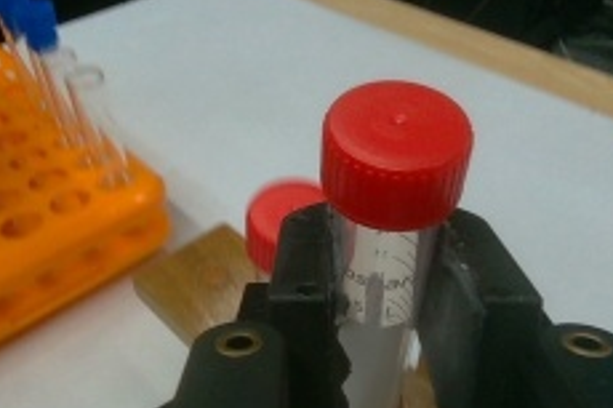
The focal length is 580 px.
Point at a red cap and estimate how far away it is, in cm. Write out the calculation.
Pixel: (395, 126)
Opposite edges: (391, 230), (400, 81)
Size in the image = sqrt((400 - 391)**2 + (230 - 81)**2) = 149 px
Physical size ~ 1.9 cm
Distance from the camera = focal length * physical size / size in the image = 580 * 1.9 / 149 = 7.4 cm
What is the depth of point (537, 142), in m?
0.369
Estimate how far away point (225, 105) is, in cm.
40.7
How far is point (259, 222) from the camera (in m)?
0.119
